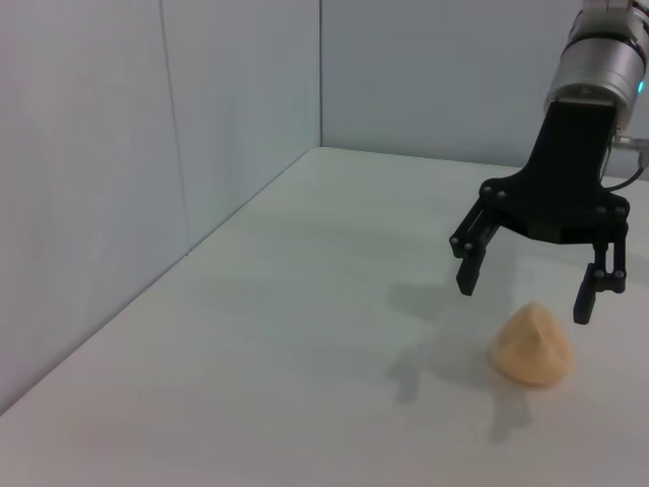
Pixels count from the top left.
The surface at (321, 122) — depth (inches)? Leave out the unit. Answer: 36.1
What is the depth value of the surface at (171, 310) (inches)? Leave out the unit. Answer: 21.4
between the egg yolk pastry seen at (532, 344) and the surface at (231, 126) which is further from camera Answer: surface at (231, 126)
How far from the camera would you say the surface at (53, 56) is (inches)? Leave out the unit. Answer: 16.3
